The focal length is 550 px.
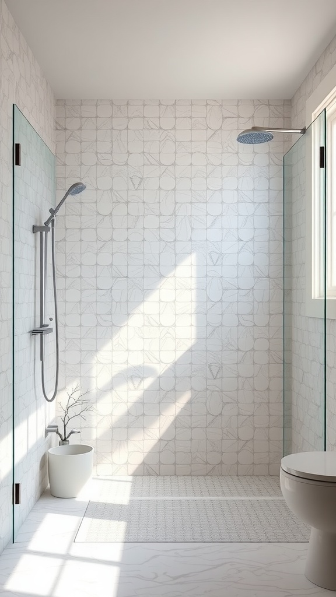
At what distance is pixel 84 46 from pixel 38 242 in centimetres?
112

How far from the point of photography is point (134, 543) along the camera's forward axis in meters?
2.56

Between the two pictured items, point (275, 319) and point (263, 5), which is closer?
point (263, 5)

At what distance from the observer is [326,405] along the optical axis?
2.77 meters

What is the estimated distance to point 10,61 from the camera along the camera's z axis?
265 centimetres

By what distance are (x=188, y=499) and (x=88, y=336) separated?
1239mm

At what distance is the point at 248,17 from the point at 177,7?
0.36 meters

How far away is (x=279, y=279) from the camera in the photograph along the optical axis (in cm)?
372

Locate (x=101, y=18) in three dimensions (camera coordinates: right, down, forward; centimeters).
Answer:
(-33, -138, 270)

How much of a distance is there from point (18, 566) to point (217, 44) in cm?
276

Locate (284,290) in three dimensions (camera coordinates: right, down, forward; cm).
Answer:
(70, -5, 329)

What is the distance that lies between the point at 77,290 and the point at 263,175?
4.89ft

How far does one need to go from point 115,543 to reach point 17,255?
1470 mm

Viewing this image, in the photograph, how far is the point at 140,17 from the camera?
2.68m

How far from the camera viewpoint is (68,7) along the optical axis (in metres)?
2.60

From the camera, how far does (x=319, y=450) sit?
8.91 feet

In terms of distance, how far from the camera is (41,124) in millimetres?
3307

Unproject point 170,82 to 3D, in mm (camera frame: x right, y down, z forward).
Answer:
(13, -1369, 3459)

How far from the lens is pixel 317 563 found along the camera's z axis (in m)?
2.18
